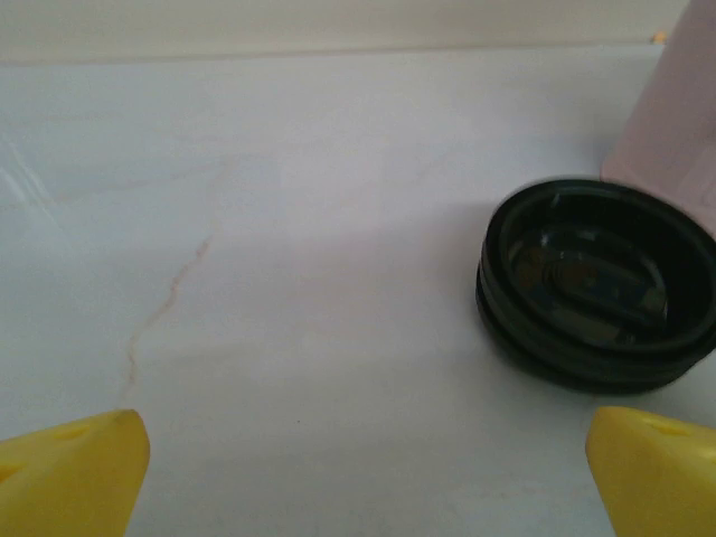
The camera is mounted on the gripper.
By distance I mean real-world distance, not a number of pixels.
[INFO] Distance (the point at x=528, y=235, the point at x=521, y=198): 1.8 centimetres
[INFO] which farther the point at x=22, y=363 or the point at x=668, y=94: the point at x=668, y=94
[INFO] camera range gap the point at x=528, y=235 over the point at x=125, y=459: 10.7 centimetres
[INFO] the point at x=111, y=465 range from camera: 8.3 centimetres
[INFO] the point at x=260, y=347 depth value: 18.9 centimetres
